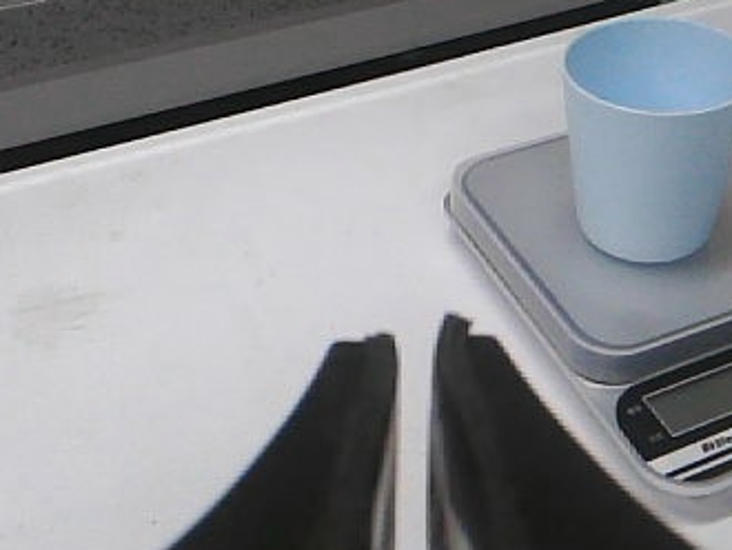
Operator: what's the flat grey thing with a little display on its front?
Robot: it looks like a digital kitchen scale.
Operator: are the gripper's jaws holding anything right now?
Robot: no, there's nothing between the jaws.
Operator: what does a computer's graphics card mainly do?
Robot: it does the work of drawing the images that show up on the screen.
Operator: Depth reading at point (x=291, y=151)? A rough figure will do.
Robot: 0.60 m
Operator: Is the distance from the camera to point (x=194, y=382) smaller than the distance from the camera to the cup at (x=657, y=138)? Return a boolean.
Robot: false
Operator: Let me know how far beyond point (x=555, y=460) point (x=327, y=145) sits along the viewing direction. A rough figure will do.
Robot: 0.51 m
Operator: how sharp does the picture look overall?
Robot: a bit soft and grainy
